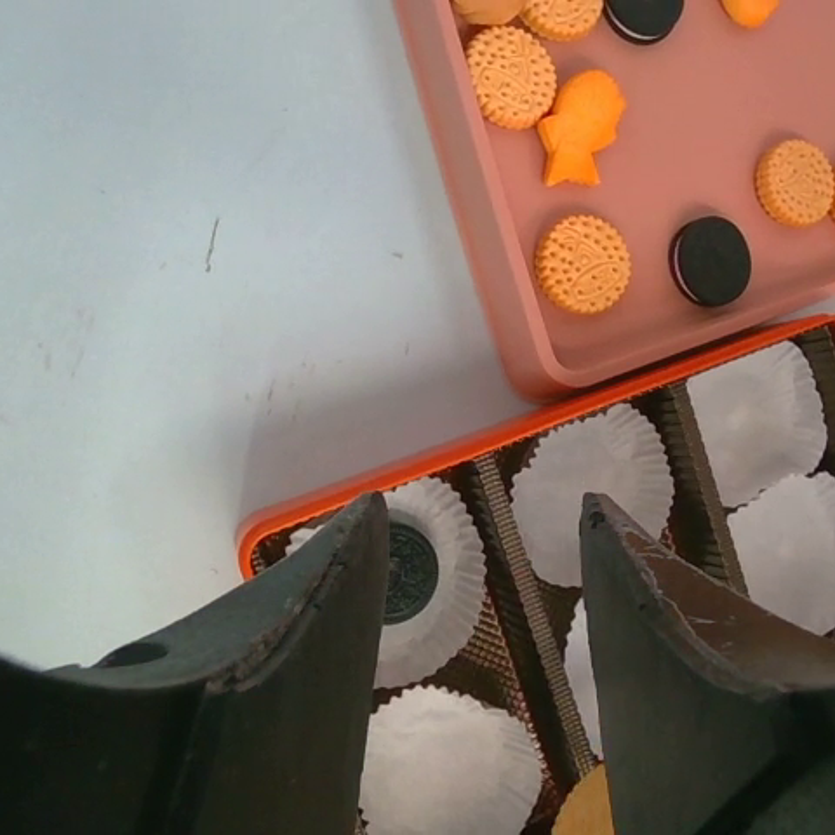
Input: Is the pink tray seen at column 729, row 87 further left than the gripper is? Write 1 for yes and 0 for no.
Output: 0
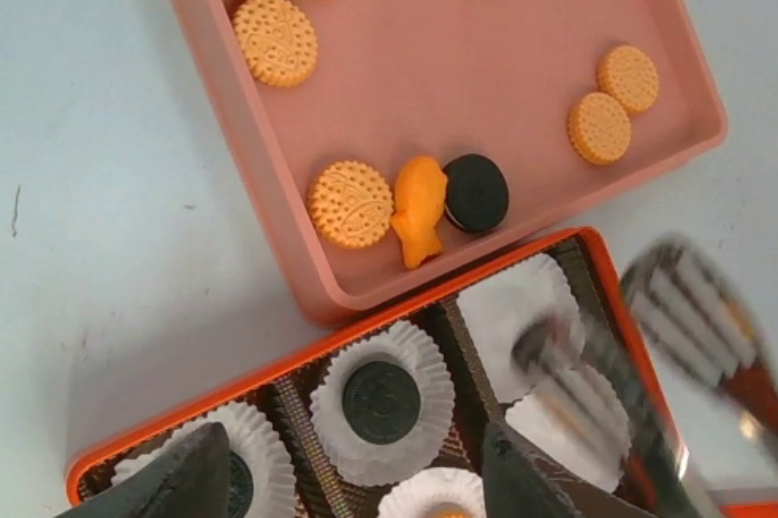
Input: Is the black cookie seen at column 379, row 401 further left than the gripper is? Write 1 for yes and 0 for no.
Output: 0
